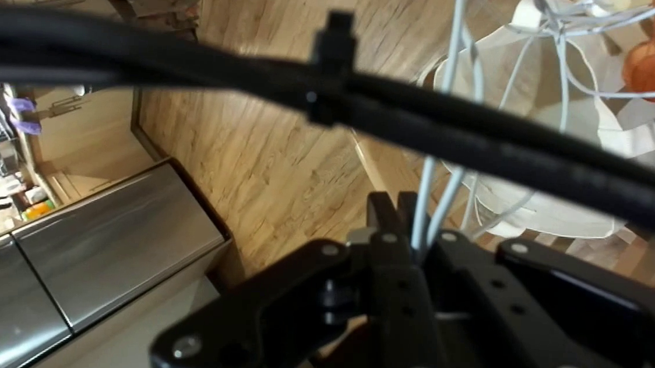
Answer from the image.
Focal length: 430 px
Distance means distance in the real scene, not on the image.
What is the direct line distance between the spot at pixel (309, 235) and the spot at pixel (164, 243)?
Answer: 4.4 feet.
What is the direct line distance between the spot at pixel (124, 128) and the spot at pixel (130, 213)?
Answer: 2.9 feet.
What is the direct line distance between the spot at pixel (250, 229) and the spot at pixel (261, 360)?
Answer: 10.5 feet.
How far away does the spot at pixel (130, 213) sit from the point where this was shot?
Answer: 10.9 feet.
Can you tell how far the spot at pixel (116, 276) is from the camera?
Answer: 10.0 feet.
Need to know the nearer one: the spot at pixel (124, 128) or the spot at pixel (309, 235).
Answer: The spot at pixel (309, 235).
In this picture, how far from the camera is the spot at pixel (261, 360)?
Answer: 0.3 feet.
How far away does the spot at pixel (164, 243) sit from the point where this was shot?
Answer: 10.9 feet.
